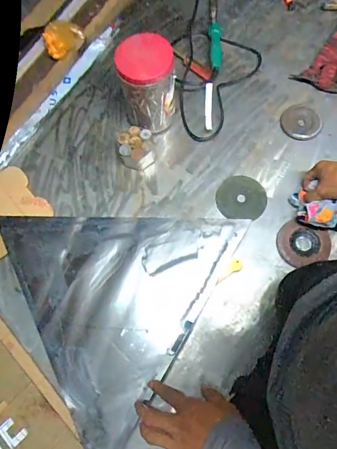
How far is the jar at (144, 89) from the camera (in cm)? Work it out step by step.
Opposite edges: (146, 32), (153, 134)
Physical size ≈ 19.7 cm
Size in pixels = √((153 − 146)² + (134 − 32)²) = 102 px
Focal length ≈ 360 px
Distance = focal length × physical size ÷ size in pixels = 360 × 19.7 ÷ 102 = 69.5 cm
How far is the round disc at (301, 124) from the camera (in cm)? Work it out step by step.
Opposite edges: (279, 122), (322, 122)
Physical size ≈ 8.9 cm
Size in pixels = 322 − 279 = 43 px
Distance = focal length × physical size ÷ size in pixels = 360 × 8.9 ÷ 43 = 74.5 cm
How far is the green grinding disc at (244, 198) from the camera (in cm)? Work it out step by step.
Opposite edges: (215, 199), (267, 199)
Physical size ≈ 10.3 cm
Size in pixels = 267 − 215 = 52 px
Distance = focal length × physical size ÷ size in pixels = 360 × 10.3 ÷ 52 = 71.3 cm
